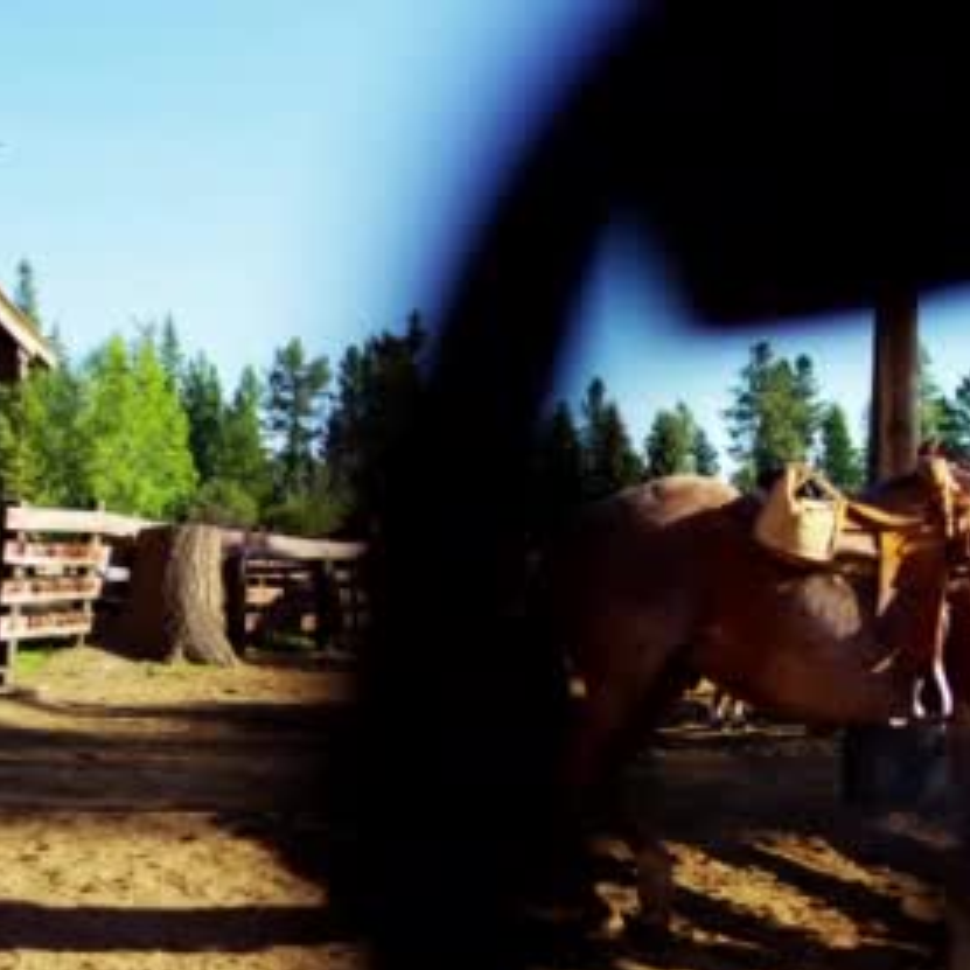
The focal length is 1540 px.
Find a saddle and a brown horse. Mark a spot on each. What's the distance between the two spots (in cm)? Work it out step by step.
Saddle: pixel (894, 558), depth ≈ 448.9 cm
Brown horse: pixel (824, 628), depth ≈ 449.7 cm
Offset in the image plane ≈ 28.8 cm
Depth offset = 449.7 − 448.9 = 0.8 cm
Straight-line distance = √(offset in the image plane² + depth offset²) = √(28.8² + 0.8²) = 28.8 cm
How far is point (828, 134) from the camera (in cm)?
182.7
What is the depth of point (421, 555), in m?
1.731
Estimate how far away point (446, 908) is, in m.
1.895
